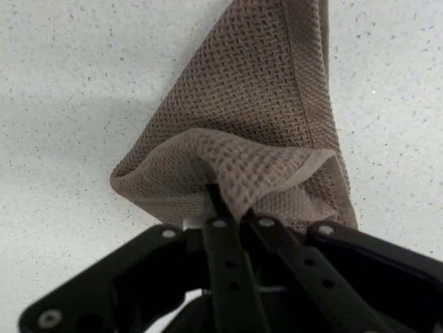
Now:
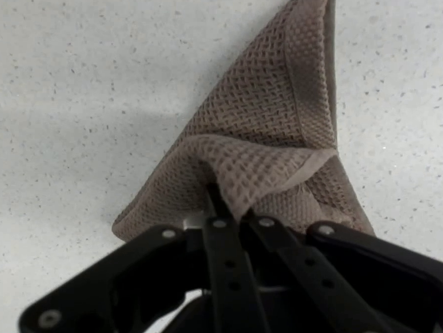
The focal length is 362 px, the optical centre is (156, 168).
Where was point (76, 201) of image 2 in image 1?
[74, 151]
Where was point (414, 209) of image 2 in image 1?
[400, 155]
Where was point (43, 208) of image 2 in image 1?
[43, 159]
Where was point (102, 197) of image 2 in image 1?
[100, 147]
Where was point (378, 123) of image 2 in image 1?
[368, 68]
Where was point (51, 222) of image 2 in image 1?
[50, 173]
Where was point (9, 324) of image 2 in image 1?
[10, 277]
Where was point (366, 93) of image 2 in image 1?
[358, 37]
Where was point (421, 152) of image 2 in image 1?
[409, 97]
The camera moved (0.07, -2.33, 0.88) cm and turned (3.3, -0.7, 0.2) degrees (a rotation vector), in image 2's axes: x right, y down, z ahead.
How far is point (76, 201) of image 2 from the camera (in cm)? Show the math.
In image 1: (74, 151)
Lens distortion: small
Corrected for the turn = (74, 151) rotated by (-3.3, 0.7, -0.2) degrees = (79, 172)
Disparity in y = 172 - 201 = -29 px
Pixels from centre = 172 - 168 = 4 px
Depth = (focal length · move down - pixels from centre · move ahead) / disparity = (362 · (-2.33) - 4 · 0.88) / (-29) = (-843.46 - 3.52) / (-29) = -846.98 / (-29) = 29.2 cm
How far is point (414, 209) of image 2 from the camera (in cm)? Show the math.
In image 1: (400, 155)
Lens distortion: small
Corrected for the turn = (400, 155) rotated by (-3.3, 0.7, -0.2) degrees = (406, 175)
Disparity in y = 175 - 209 = -34 px
Pixels from centre = 175 - 168 = 7 px
Depth = (focal length · move down - pixels from centre · move ahead) / disparity = (362 · (-2.33) - 7 · 0.88) / (-34) = (-843.46 - 6.16) / (-34) = -849.62 / (-34) = 25.0 cm
